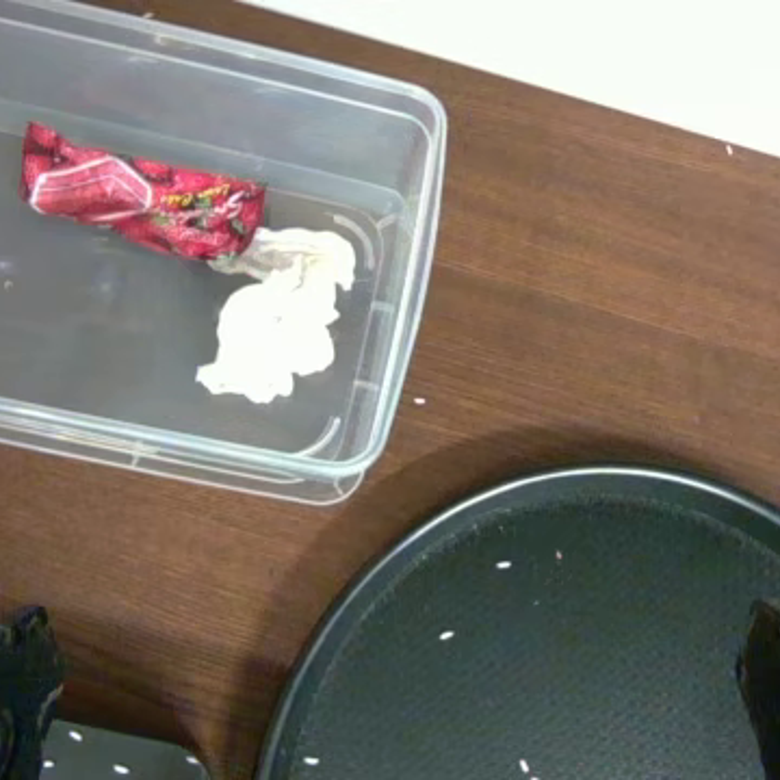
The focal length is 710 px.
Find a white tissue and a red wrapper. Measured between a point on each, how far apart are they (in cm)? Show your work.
White tissue: pixel (280, 313), depth ≈ 36.2 cm
Red wrapper: pixel (189, 213), depth ≈ 38.0 cm
Offset in the image plane ≈ 7.7 cm
Depth offset = 38.0 − 36.2 = 1.8 cm
Total distance = √(offset in the image plane² + depth offset²) = √(7.7² + 1.8²) = 7.9 cm
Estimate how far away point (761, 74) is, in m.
0.418
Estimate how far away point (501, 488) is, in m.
0.367
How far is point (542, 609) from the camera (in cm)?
36.5
